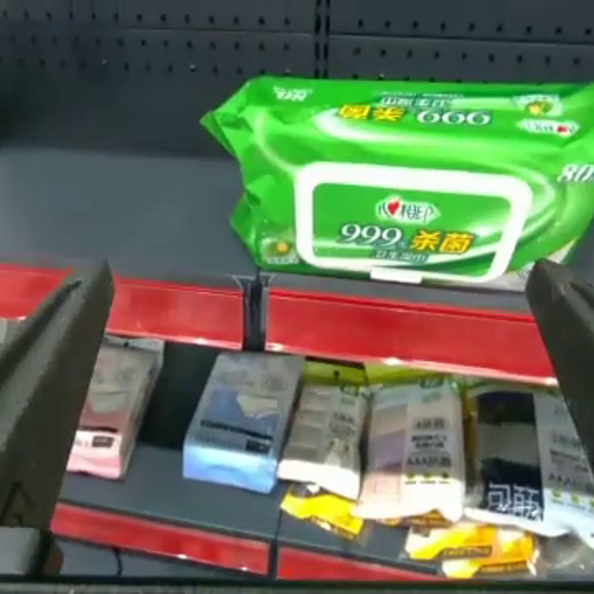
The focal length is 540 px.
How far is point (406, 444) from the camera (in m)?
0.610
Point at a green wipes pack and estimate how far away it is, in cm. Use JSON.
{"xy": [426, 182], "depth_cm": 23.9}
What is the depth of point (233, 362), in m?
0.716
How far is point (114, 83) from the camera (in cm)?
54.7
